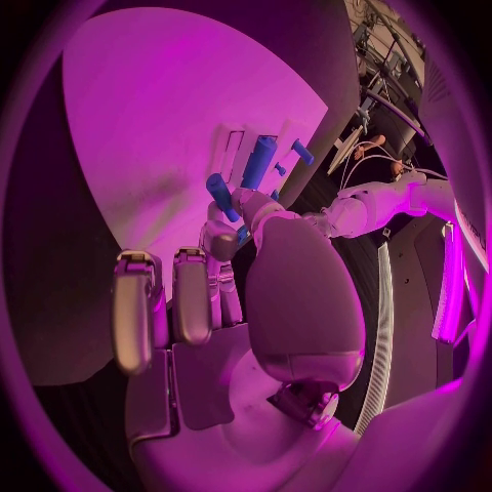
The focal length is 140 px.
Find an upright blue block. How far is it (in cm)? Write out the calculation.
Position in the image: (257, 160)
Endpoints: (248, 157), (268, 167)
Span in pixels = sqrt((268 - 248)^2 + (167 - 157)^2) = 22 px
Real span: about 2.4 cm
Distance = focal length * real span / span in pixels = 140 * 2.4 / 22 = 15.3 cm
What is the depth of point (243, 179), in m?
0.16
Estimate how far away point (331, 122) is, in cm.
29.2
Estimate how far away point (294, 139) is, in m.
0.21
